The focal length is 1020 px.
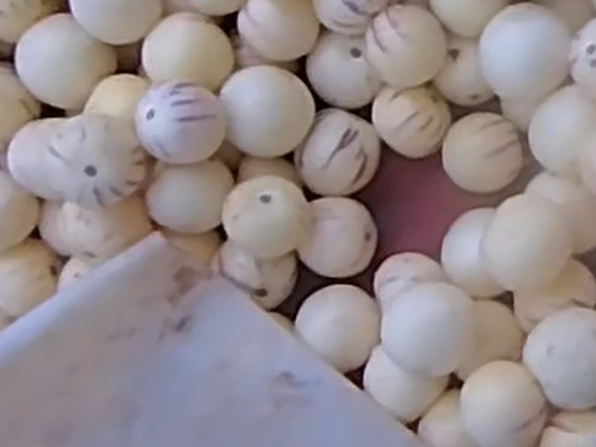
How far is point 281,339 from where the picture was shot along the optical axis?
1.953 ft

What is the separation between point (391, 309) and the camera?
0.55 meters

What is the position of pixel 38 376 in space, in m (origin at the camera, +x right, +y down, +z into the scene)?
(-0.144, 0.086, 0.606)

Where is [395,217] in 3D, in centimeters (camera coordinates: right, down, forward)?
(5.9, -0.4, 62.4)

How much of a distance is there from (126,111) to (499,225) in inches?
8.47

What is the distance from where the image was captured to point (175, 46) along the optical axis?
0.60 m

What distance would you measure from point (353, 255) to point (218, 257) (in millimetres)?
80

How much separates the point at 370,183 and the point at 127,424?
0.21 metres

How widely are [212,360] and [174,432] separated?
56 millimetres

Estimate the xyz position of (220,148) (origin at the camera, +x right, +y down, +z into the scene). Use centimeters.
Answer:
(-4.3, -4.3, 60.4)

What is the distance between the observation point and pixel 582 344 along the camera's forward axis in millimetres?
497

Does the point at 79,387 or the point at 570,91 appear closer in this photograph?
the point at 570,91

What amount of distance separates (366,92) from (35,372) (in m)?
0.25

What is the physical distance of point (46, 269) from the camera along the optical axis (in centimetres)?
65.6

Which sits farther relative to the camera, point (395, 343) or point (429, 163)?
point (429, 163)

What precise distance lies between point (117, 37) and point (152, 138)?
3.26 inches

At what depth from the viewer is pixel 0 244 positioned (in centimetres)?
65.0

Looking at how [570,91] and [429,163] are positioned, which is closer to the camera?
[570,91]

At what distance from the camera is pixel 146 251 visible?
1.931ft

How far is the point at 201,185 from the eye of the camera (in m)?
0.61

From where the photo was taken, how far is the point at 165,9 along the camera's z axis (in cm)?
61.9
